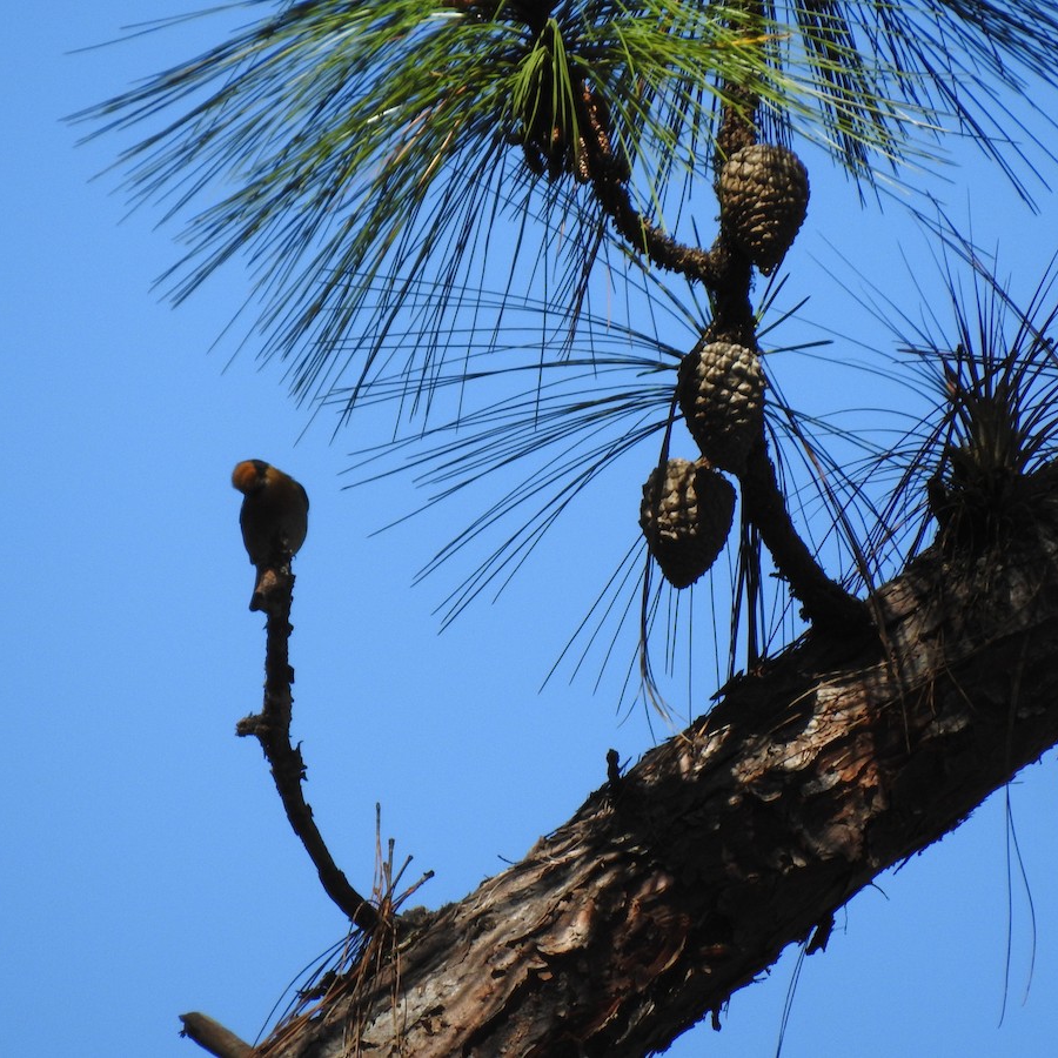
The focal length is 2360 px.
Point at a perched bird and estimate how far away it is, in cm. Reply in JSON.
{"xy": [269, 521], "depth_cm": 161.3}
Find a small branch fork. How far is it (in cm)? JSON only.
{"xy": [292, 756], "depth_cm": 170.3}
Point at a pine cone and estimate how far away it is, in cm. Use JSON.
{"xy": [685, 517], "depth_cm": 158.9}
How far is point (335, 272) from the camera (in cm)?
163.9
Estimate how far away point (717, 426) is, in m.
1.550
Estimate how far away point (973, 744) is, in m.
1.656
